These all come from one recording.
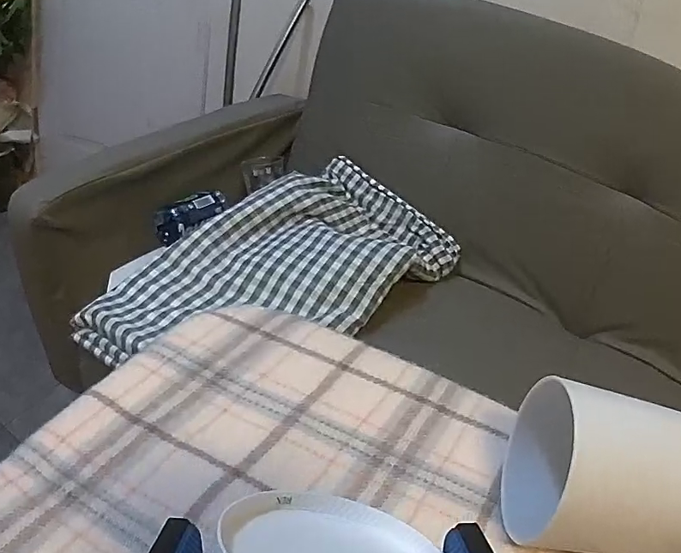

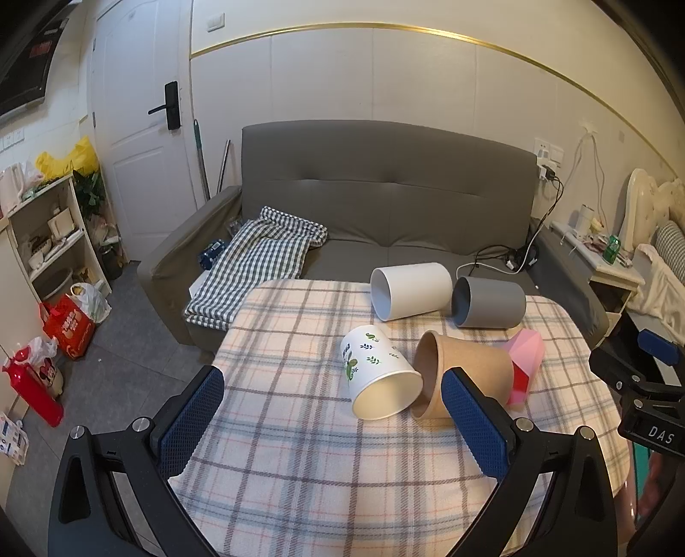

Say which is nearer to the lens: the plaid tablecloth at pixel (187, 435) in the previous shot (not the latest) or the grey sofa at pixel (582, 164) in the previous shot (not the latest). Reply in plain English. The plaid tablecloth is closer to the camera.
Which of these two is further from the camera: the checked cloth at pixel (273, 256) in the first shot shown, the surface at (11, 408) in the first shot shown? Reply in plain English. The surface at (11, 408) in the first shot shown is more distant.
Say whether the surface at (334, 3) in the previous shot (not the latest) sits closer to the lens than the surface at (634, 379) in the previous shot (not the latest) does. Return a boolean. false
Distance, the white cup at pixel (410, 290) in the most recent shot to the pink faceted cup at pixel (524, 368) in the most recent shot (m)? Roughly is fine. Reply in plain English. Looks like 0.17m.
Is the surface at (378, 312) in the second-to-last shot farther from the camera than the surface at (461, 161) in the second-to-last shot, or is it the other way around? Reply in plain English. Farther: the surface at (461, 161) in the second-to-last shot
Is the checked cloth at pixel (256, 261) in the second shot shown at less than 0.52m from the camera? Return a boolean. false
